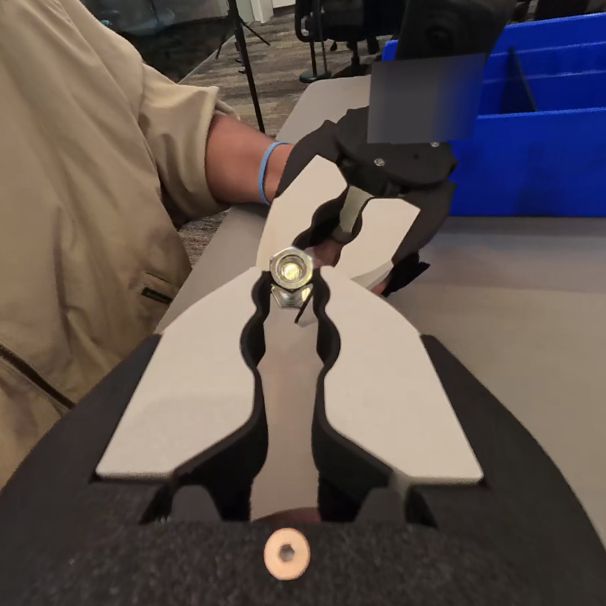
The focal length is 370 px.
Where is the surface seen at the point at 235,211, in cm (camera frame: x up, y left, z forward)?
(10.7, 8.0, 42.5)

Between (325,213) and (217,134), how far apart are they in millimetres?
251

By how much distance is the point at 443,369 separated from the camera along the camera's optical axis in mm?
85

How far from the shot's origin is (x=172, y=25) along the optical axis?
12.815 feet

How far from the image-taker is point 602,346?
254 mm

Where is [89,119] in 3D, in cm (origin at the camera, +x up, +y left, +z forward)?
(15.6, 18.3, 30.6)

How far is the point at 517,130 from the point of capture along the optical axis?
282mm

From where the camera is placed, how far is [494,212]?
0.351 m

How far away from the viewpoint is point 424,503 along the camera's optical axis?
0.061 meters

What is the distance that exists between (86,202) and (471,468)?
352mm

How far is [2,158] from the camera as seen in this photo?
10.31 inches

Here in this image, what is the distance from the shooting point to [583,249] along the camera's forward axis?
1.024 ft

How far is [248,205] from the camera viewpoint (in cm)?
42.7

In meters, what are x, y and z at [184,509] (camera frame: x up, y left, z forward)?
(-0.032, 0.019, 0.057)

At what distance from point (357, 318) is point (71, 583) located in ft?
0.252

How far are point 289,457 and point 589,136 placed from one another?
0.314m
